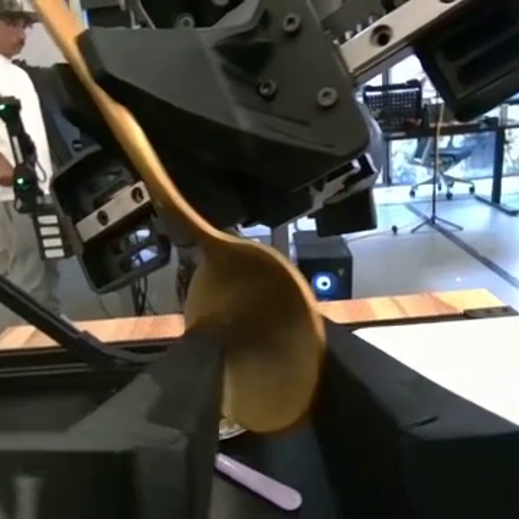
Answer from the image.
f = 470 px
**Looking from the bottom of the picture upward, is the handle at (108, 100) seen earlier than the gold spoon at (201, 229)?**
no

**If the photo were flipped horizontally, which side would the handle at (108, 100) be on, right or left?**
right

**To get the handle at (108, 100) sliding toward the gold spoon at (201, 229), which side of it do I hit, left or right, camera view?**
left

